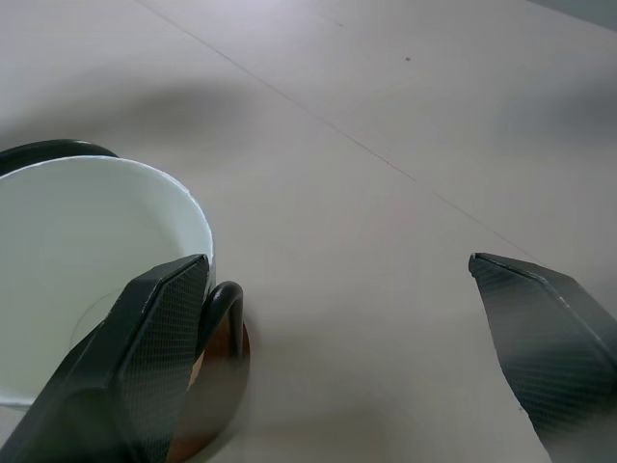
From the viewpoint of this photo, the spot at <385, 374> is 20 centimeters away.
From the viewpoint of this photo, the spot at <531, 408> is 8 centimeters away.
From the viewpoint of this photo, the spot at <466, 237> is 27 centimeters away.
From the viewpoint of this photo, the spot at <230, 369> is 21 centimeters away.
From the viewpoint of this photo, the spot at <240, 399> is 20 centimeters away.
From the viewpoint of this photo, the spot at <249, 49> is 42 centimeters away.
